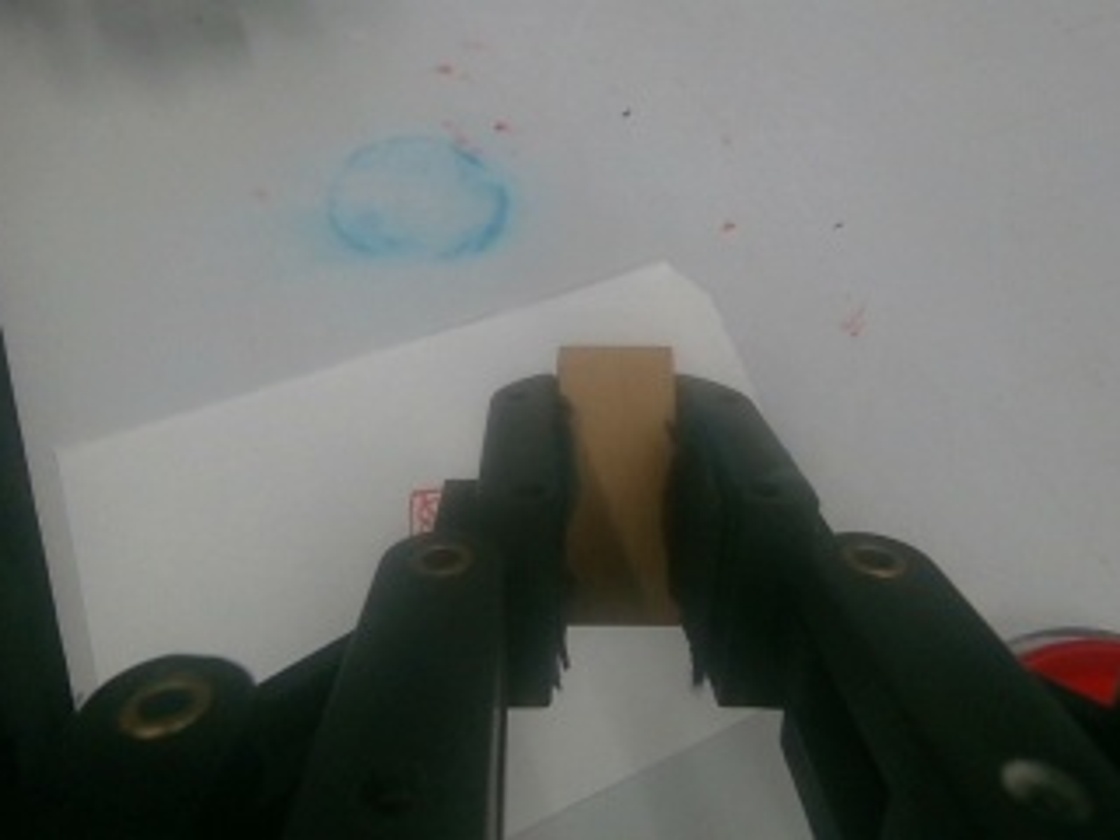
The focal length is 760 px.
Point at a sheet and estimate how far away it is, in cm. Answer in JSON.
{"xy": [232, 526], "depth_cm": 16.1}
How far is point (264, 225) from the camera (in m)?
0.198
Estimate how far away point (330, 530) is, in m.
0.162
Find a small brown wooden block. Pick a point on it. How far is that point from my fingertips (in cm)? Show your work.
Where the fingertips would meet: at (611, 464), depth ≈ 11.2 cm
Small brown wooden block: at (617, 460), depth ≈ 10.2 cm
Forward = object depth - fingertip depth = 10.2 - 11.2 = -1.0 cm
Right of the fingertips ≈ 0.0 cm
Down from the fingertips ≈ -0.1 cm
Distance = √(forward² + right² + down²) = √((-1.0)² + 0.0² + (-0.1)²) = 1.0 cm
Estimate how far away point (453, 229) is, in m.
0.203
